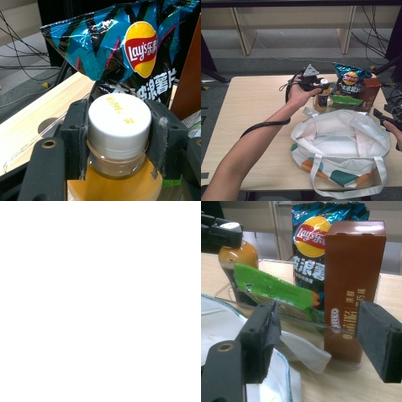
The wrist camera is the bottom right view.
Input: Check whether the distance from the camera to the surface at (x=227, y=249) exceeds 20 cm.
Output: Yep.
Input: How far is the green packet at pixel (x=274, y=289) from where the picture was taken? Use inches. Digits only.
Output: 8.5
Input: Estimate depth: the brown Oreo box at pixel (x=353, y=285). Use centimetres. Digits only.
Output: 18.6
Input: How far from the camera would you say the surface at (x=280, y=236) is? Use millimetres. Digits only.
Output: 1757
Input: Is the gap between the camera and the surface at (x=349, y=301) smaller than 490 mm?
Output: Yep.
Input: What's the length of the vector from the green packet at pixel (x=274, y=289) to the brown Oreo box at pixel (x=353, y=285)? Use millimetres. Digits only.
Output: 90
